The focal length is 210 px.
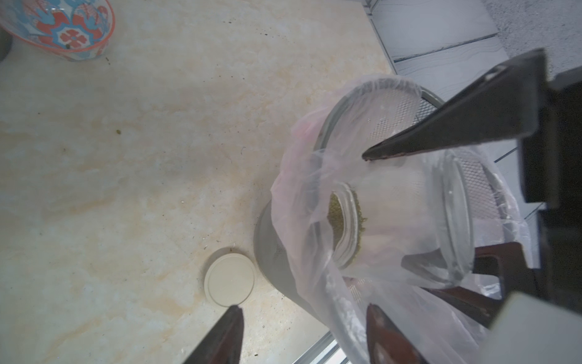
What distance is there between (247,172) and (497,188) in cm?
34.8

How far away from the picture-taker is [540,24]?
1.490 ft

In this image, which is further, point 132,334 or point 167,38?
point 167,38

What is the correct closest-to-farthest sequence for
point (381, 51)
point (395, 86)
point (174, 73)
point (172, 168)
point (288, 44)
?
point (395, 86)
point (172, 168)
point (174, 73)
point (288, 44)
point (381, 51)

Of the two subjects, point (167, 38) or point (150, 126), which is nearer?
point (150, 126)

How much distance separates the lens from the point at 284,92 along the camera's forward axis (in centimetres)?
47.9

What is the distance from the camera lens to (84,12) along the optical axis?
332 mm

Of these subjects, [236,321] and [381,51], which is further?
[381,51]

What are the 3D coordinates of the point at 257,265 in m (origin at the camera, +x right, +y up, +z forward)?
(-0.057, -0.136, 0.353)

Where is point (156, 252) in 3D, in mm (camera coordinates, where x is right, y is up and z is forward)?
(-197, -98, 306)

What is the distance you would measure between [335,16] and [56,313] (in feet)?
2.696

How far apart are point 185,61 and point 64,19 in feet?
0.497

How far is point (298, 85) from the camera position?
499mm

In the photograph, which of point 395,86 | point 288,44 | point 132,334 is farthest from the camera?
point 288,44

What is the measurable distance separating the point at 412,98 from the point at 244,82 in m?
0.346

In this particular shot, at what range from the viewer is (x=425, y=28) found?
633 mm

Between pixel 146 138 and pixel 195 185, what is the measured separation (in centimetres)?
10.0

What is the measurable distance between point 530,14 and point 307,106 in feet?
1.728

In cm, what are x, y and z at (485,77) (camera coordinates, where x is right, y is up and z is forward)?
(7.9, 4.0, 8.4)

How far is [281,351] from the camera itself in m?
0.328

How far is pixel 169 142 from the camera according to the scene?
356 mm

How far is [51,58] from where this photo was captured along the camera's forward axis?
32.8 cm

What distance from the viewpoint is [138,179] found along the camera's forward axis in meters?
0.324
